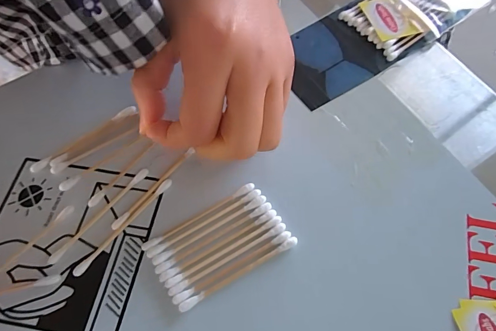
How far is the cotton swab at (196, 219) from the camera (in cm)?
19.6
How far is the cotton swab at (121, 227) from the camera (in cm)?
19.5
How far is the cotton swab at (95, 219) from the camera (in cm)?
19.7
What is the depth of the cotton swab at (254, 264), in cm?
18.5
